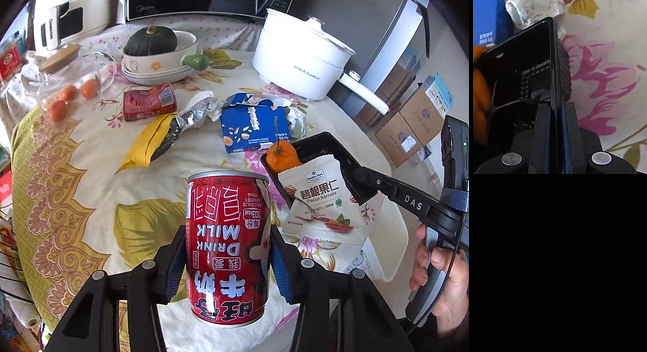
Q: Determine whether pixel (584, 159) is located at a distance greater than 10 centimetres from the camera. (Y/N)
A: N
Q: Which of pixel (591, 64) and pixel (537, 30) is at the front, depth-wise?
A: Pixel (537, 30), by the look of it.
Q: How far from the camera would you say the black plastic tray at pixel (521, 61) is? Measure in cm. No need to be exact.
A: It's roughly 16 centimetres from the lens.
